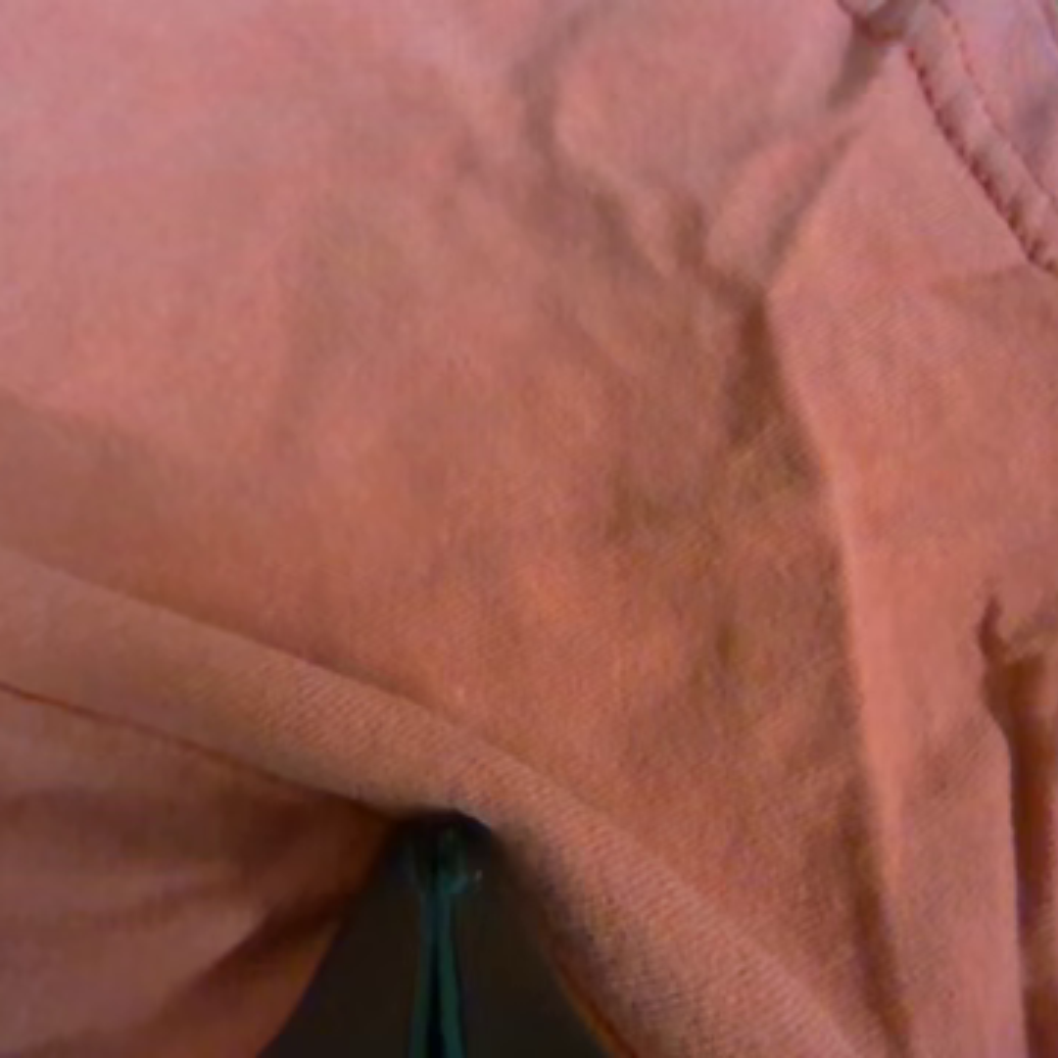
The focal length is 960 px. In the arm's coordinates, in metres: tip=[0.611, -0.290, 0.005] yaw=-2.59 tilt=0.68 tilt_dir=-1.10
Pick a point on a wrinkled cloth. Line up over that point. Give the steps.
Wrinkled cloth: at (257, 427)
Where the gripper would land: (435, 863)
Offset right in the picture ≈ -0.021 m
Offset up in the picture ≈ 0.047 m
Picture right, in the arm's axes = (cos(yaw), sin(yaw)) = (cos(-2.59), sin(-2.59)) = (-0.852, -0.524)
Picture up, in the arm's axes = (-sin(yaw), cos(yaw)) = (0.524, -0.852)
Move = offset right × picture right + offset up × picture up = -0.021 × (-0.852, -0.524) + 0.047 × (0.524, -0.852) = (0.043, -0.029) m
New position = tip + move = (0.611, -0.290) + (0.043, -0.029) = (0.654, -0.319) m
Distance to move = √(0.043² + (-0.029)²) = 0.052 m
Lined up before moving (within 0.02 m)? 0.052 ≥ 0.02, so no
